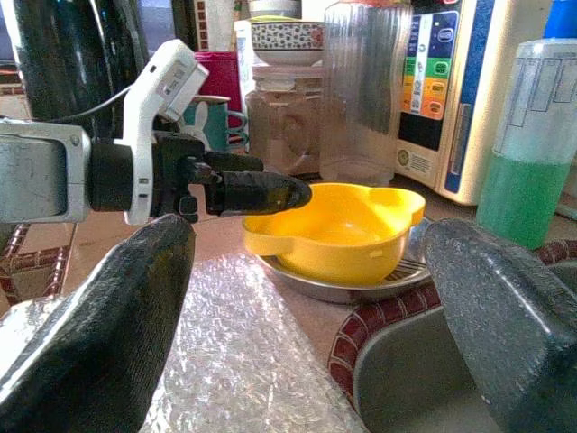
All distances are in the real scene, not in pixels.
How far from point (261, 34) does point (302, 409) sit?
1.344ft

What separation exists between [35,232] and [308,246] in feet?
0.990

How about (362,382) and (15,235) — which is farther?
(15,235)

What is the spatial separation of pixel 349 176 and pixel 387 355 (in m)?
0.237

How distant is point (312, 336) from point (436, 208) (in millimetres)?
241

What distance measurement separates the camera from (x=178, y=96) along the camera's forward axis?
22.6cm

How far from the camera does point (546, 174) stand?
294 mm

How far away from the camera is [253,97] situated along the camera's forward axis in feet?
1.584

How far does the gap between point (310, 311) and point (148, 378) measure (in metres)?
0.194

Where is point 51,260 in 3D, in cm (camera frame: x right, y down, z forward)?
(-21.2, 4.5, 32.1)

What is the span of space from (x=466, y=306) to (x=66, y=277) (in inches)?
12.25

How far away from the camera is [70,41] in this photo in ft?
1.272

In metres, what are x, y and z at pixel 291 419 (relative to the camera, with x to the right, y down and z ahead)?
(0.001, 0.094, 0.161)

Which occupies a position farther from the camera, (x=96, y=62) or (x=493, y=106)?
(x=96, y=62)

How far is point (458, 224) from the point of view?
86 millimetres

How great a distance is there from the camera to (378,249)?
9.30 inches

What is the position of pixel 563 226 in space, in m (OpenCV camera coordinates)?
(0.279, 0.017, 0.364)

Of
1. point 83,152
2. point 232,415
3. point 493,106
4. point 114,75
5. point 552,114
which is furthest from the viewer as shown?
point 114,75

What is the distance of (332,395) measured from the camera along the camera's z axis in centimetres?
17.4

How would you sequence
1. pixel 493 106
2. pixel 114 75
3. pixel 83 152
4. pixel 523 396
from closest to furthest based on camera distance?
pixel 523 396 < pixel 83 152 < pixel 493 106 < pixel 114 75

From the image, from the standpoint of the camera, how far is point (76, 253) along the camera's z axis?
32.7 cm

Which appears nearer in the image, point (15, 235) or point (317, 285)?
point (317, 285)

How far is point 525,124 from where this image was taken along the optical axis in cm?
28.9
